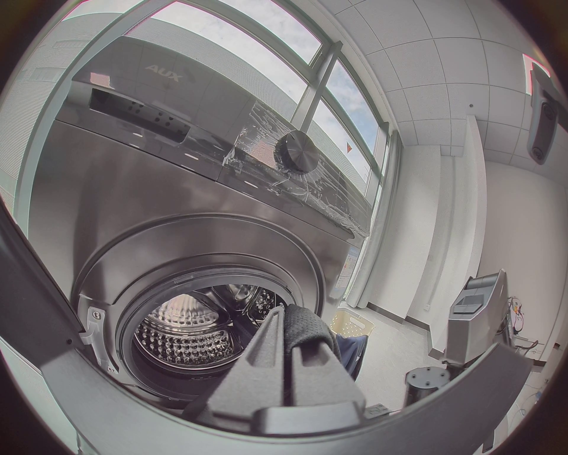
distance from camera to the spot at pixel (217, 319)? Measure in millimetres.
513 millimetres
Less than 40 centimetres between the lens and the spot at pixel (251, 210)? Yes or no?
yes
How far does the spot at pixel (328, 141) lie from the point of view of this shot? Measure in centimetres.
131.3 centimetres
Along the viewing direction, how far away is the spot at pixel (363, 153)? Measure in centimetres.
174.4 centimetres
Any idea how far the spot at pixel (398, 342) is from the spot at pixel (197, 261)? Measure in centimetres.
204.6 centimetres
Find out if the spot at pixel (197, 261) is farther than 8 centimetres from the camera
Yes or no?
yes
